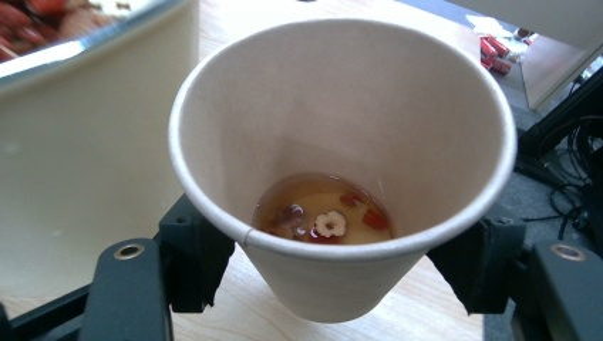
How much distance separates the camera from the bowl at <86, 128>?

around 9.1 cm

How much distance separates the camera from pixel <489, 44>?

around 181.1 cm

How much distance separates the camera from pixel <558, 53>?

around 150.3 cm

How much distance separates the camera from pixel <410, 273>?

around 19.5 cm

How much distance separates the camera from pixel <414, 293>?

around 18.8 cm

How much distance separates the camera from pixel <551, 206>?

around 106.0 cm

